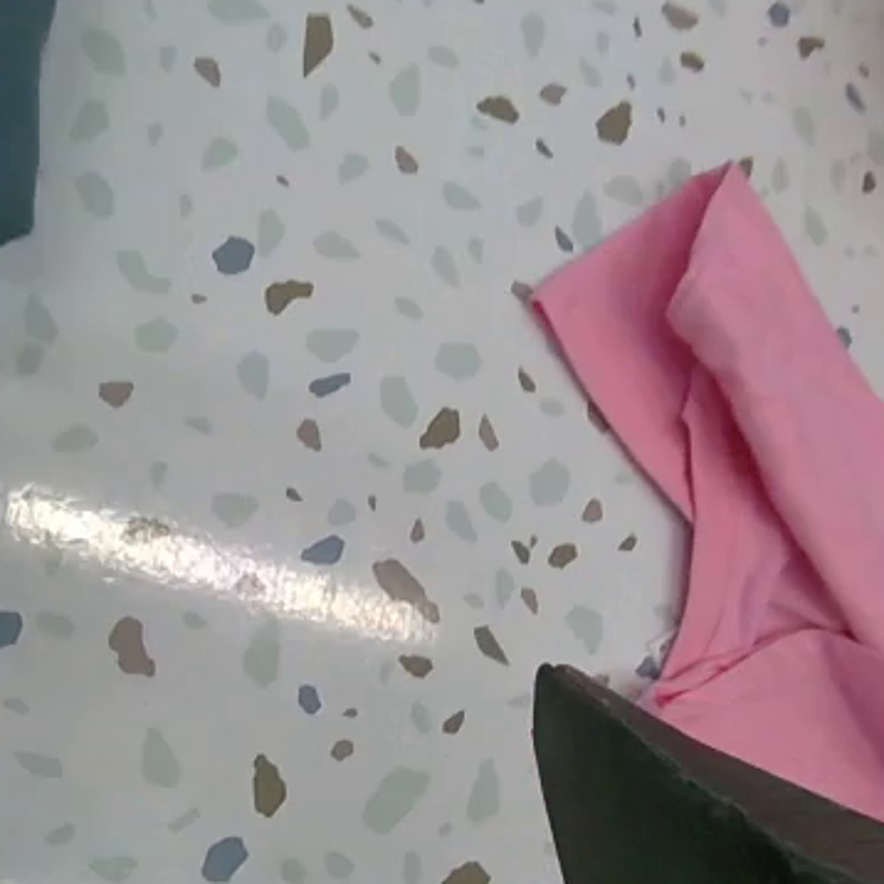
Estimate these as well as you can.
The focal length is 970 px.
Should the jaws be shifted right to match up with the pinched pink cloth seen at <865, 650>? yep
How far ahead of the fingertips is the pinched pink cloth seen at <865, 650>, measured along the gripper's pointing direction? About 5.8 inches, forward only.
